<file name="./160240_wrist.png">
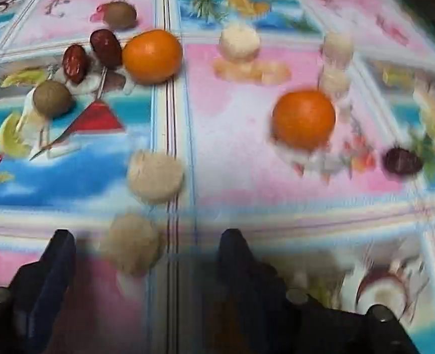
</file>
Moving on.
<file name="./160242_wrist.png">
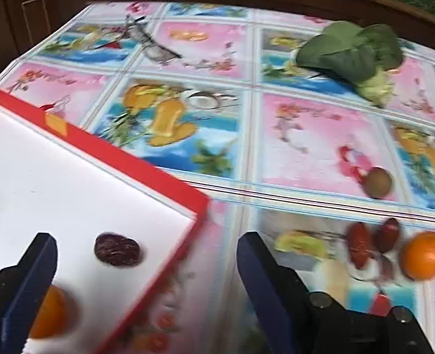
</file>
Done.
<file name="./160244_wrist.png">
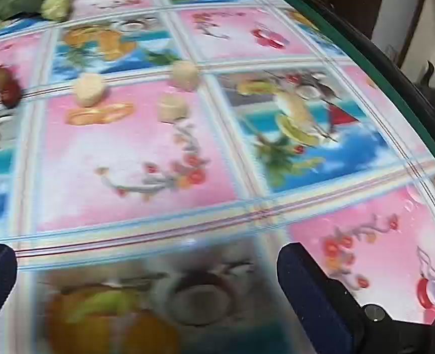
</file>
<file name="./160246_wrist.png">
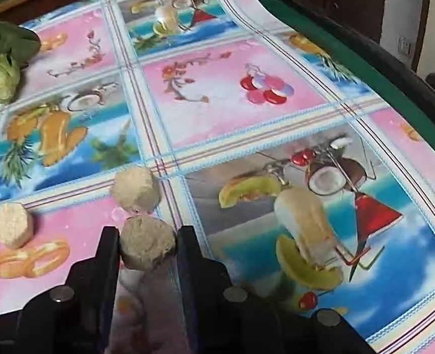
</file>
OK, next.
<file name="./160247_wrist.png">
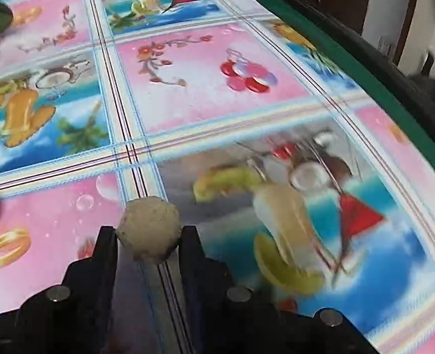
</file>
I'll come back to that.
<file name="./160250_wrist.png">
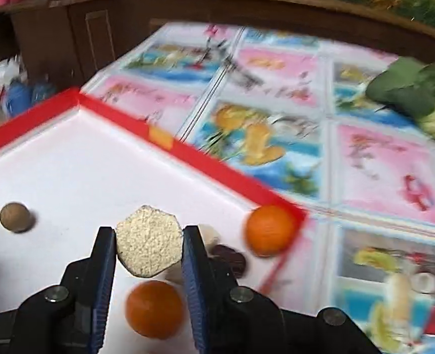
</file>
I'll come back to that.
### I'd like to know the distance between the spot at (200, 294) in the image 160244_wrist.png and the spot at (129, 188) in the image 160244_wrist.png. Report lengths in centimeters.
roughly 7.4 cm

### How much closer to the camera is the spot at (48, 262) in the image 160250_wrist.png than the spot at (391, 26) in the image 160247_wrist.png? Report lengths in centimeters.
94.3 cm

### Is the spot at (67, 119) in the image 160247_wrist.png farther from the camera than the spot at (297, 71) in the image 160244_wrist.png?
no

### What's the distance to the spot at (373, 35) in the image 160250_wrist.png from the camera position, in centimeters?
roughly 95.1 cm

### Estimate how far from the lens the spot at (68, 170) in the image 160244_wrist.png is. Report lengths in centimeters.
roughly 17.7 cm

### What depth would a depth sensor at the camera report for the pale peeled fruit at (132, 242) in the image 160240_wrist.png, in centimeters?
roughly 10.8 cm

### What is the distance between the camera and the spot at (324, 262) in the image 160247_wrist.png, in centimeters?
roughly 13.3 cm

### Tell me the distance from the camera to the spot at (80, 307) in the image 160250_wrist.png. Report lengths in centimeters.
roughly 7.0 cm

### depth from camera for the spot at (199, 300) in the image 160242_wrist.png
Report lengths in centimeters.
roughly 16.0 cm

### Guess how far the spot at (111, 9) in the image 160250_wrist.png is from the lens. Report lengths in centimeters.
roughly 112.8 cm

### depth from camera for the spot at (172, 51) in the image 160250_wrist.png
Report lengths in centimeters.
roughly 43.4 cm

